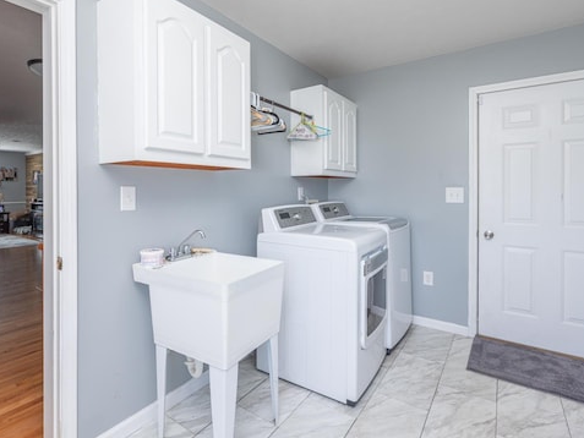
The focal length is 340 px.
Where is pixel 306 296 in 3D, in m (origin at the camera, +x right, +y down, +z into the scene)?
(0.08, 0.46, 2.03)

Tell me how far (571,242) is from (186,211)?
268cm

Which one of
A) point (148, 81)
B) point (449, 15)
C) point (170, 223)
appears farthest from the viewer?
point (449, 15)

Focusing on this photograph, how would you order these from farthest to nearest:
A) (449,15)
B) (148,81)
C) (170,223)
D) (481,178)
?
(481,178)
(449,15)
(170,223)
(148,81)

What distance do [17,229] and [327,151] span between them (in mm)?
10098

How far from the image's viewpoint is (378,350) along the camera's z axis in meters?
2.30

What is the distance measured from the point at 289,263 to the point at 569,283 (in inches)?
81.3

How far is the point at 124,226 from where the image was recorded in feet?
5.37

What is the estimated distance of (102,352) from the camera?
1.56m

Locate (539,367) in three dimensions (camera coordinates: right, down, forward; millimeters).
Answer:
(1652, 997, 2443)

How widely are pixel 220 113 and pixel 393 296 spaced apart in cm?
178

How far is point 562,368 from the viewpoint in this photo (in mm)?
2433

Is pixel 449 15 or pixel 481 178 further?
pixel 481 178

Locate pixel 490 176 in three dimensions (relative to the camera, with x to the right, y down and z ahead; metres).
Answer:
(1.56, -0.34, 2.80)

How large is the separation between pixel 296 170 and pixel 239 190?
0.68 metres

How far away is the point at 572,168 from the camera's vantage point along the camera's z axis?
8.29ft

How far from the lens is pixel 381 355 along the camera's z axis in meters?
2.36

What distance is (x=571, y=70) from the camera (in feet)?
8.21

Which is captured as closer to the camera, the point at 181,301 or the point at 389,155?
the point at 181,301

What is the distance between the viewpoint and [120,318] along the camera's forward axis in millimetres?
1641

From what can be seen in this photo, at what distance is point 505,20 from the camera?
2368mm

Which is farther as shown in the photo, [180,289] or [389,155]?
[389,155]

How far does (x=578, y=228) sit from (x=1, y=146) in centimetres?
1110
